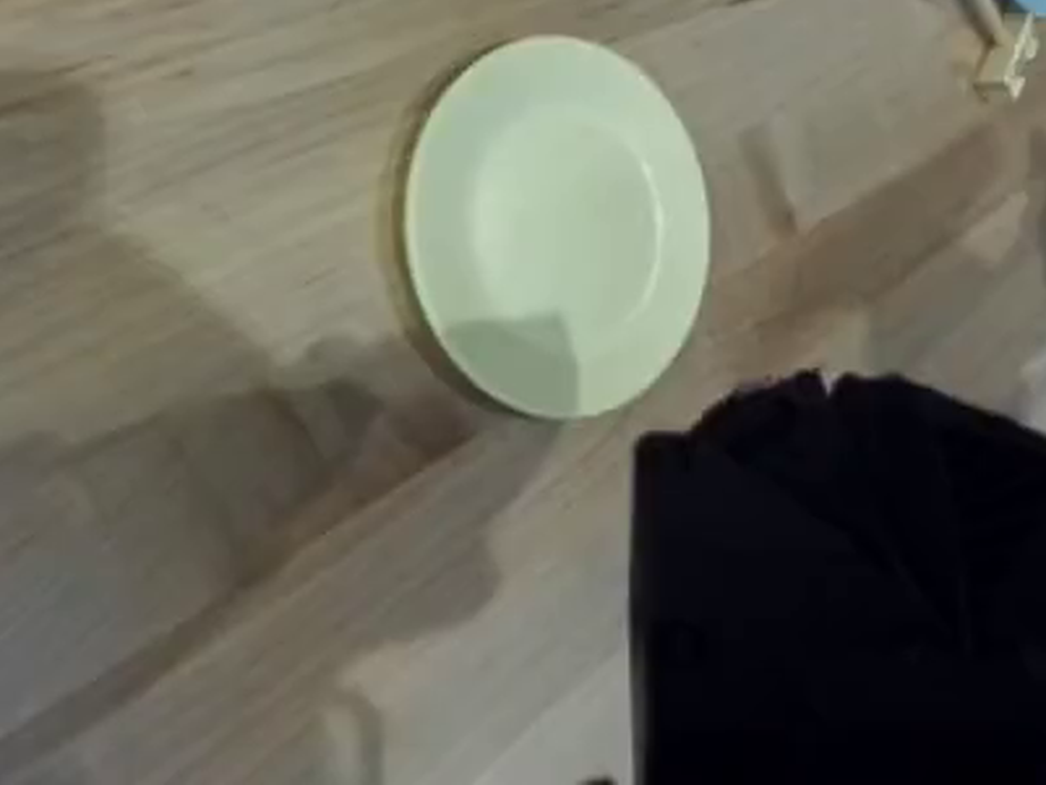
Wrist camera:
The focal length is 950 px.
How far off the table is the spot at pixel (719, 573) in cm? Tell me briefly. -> It's 15.9 cm up.
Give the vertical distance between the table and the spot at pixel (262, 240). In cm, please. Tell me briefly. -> It's 0.0 cm up.
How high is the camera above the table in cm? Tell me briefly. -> It's 23.4 cm up.
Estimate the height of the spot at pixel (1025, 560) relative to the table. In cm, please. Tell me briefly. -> It's 18.0 cm up.
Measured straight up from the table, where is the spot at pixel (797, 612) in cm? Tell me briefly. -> It's 16.9 cm up.
